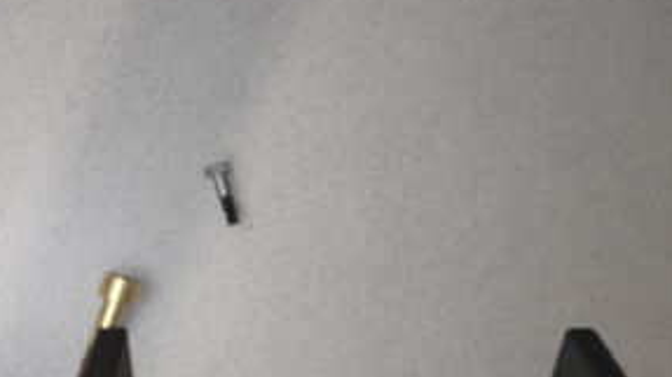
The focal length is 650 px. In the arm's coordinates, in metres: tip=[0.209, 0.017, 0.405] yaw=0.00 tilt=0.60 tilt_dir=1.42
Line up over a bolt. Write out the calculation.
Bolt: at (223, 190)
Where the gripper would land, going straight down: (231, 283)
Offset right in the image ≈ -0.006 m
Offset up in the image ≈ 0.060 m
Image right, in the arm's axes = (cos(yaw), sin(yaw)) = (cos(0.00), sin(0.00)) = (1.000, 0.000)
Image up, in the arm's axes = (-sin(yaw), cos(yaw)) = (0.000, 1.000)
Move = offset right · image right + offset up · image up = -0.006 · (1.000, 0.000) + 0.060 · (0.000, 1.000) = (-0.006, 0.060) m
New position = tip + move = (0.209, 0.017) + (-0.006, 0.060) = (0.203, 0.077) m
Distance to move = √((-0.006)² + 0.060²) = 0.060 m
Already lined up (within 0.02 m)? 0.060 ≥ 0.02, so no
